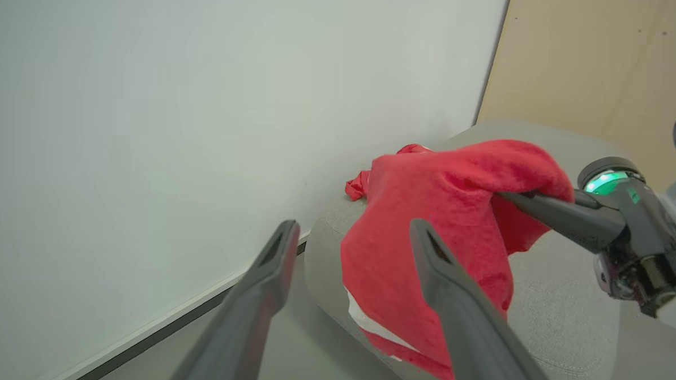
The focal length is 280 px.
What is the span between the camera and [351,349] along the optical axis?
66.7 centimetres

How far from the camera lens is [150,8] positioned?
1.495ft

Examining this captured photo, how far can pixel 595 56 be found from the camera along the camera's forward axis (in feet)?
3.81

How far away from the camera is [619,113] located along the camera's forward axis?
1058 millimetres

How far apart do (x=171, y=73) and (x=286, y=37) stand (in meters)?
0.26

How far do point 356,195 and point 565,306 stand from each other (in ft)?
1.35

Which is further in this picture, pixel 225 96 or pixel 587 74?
pixel 587 74

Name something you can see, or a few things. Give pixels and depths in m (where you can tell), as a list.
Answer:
- cloth (437, 216)
- tan panel (608, 63): 1.079 m

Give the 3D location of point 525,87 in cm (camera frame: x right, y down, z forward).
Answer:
(96.4, -52.7, 139.2)

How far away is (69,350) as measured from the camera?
0.53 m

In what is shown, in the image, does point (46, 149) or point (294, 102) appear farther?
point (294, 102)

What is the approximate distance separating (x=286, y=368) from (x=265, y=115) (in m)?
0.60

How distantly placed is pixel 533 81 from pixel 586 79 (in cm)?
22.3

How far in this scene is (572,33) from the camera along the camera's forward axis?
47.19 inches

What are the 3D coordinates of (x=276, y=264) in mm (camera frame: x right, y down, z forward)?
(-19, 24, 86)

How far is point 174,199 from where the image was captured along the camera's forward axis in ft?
1.93

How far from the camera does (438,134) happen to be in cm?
142.1

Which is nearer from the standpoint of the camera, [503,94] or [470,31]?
[470,31]
